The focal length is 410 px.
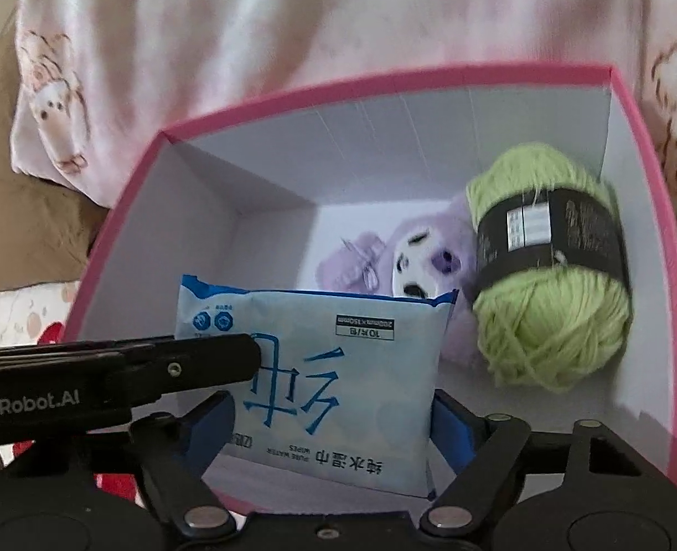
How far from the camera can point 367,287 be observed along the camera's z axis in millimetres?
223

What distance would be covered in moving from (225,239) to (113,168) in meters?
0.116

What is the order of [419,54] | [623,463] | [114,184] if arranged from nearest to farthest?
1. [623,463]
2. [419,54]
3. [114,184]

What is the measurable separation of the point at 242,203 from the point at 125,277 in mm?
120

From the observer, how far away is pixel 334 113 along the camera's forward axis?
0.221 meters

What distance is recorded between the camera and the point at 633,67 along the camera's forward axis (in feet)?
0.500

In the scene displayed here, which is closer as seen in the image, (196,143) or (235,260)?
(196,143)

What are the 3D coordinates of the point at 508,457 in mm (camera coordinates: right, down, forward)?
(35, 36, 73)

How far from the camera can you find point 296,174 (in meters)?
0.280

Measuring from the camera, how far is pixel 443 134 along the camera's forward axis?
21.6 centimetres

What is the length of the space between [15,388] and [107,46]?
0.257 m

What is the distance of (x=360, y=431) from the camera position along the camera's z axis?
128 millimetres

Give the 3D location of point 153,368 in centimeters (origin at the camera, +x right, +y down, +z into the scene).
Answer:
(-5.3, 2.6, 10.8)

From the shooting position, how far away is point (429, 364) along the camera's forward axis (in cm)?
12.6

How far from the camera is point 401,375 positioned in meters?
0.128

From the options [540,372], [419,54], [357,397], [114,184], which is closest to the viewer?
[357,397]

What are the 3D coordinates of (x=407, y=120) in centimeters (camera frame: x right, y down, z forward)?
(3.8, -8.5, 21.3)

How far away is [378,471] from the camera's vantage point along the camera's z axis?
0.123m

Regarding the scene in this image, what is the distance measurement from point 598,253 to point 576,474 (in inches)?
4.71

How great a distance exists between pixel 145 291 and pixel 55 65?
206 mm

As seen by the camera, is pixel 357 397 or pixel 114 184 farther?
pixel 114 184

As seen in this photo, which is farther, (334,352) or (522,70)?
(522,70)

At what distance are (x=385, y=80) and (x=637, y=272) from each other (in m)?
0.150
